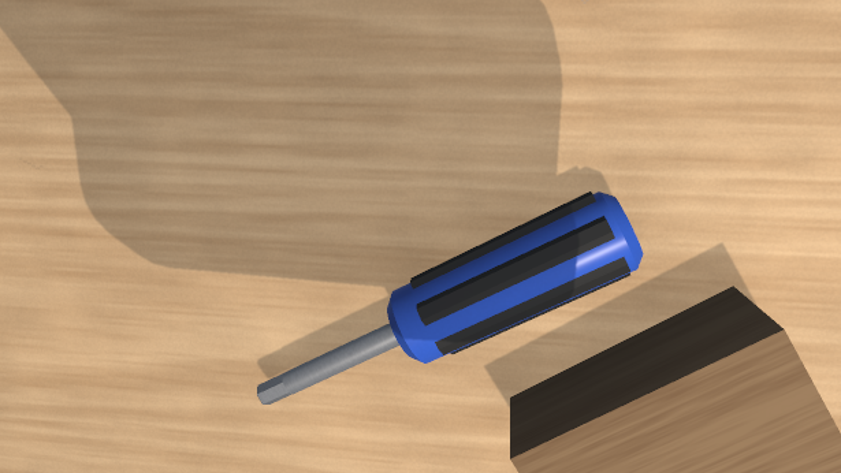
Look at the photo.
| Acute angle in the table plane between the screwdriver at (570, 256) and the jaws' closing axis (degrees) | 29 |
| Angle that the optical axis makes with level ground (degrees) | 76 |
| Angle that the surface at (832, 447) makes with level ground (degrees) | 0 |
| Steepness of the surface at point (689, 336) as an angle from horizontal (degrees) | 90 |
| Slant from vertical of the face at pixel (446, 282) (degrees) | 37 |
